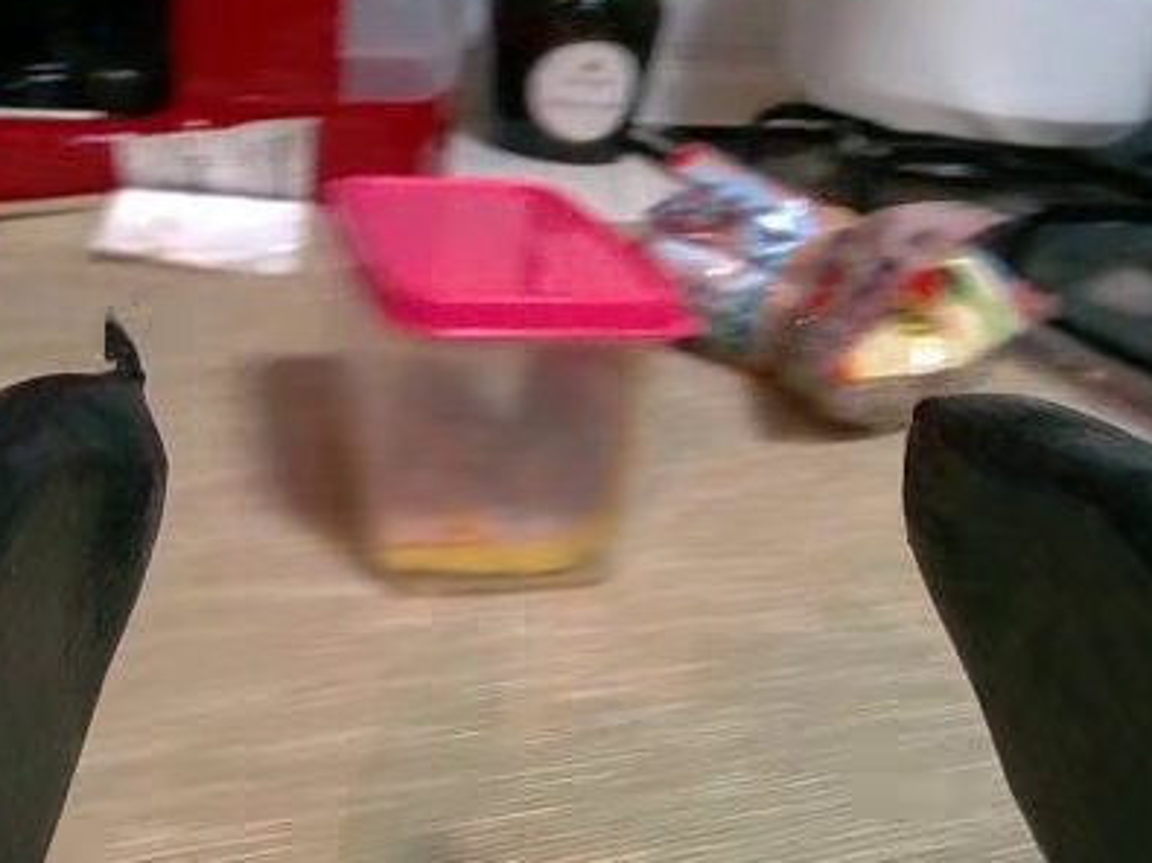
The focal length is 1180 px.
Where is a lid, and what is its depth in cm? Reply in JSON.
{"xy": [462, 260], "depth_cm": 24.1}
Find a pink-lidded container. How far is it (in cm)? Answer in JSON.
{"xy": [506, 319], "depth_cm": 21.9}
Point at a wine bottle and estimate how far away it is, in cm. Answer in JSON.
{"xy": [578, 7], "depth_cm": 60.8}
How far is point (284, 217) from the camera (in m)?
0.457
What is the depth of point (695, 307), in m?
0.369
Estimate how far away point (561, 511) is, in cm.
24.8
